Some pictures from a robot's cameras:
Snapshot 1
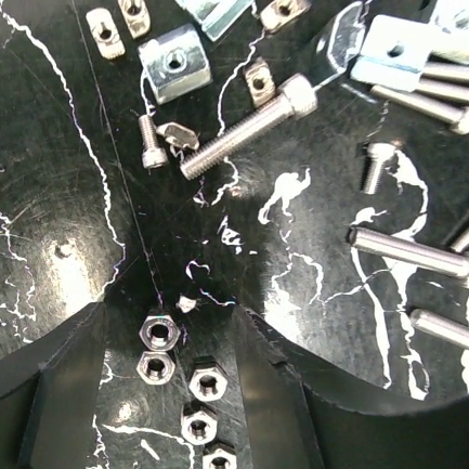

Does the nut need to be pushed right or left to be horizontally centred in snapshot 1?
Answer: right
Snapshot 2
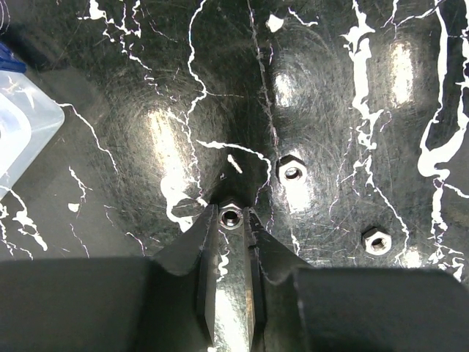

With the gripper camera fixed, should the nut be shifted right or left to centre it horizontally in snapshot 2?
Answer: left
